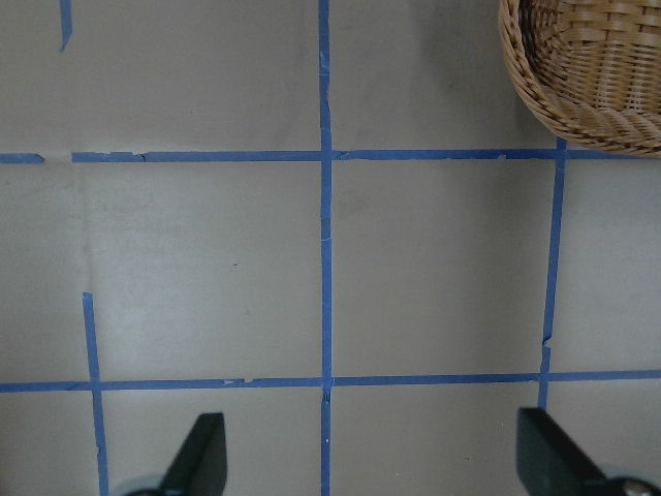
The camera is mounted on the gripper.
<question>Could you work out how far sideways the hand needs to shift to line up with the basket at pixel x=581, y=57 in cm?</question>
<answer>For the basket at pixel x=581, y=57: 22.3 centimetres to the right.</answer>
<question>Where does the basket at pixel x=581, y=57 lie vertically with respect to the gripper's line of approach, according to the wrist camera in cm?</question>
<answer>Just 20.5 centimetres up.</answer>
